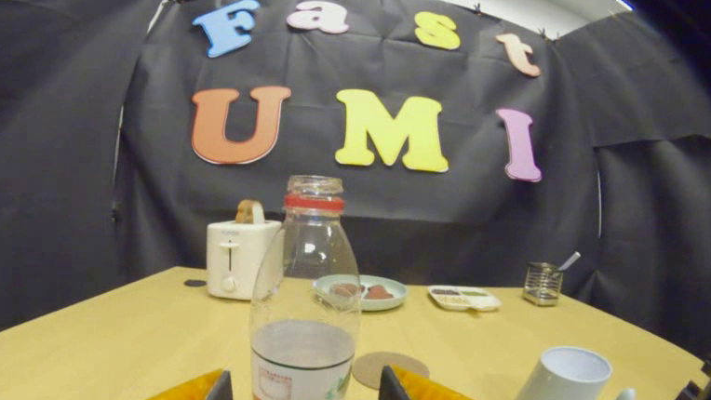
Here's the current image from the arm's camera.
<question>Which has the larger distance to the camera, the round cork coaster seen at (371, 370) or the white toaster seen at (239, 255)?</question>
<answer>white toaster</answer>
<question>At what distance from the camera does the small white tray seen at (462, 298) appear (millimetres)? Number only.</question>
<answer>555</answer>
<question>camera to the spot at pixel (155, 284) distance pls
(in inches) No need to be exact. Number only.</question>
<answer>20</answer>
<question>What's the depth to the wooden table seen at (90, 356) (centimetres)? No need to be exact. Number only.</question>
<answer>19</answer>
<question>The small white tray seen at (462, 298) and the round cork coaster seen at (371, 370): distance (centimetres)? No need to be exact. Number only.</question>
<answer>35</answer>
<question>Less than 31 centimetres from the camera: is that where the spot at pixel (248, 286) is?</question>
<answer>No</answer>
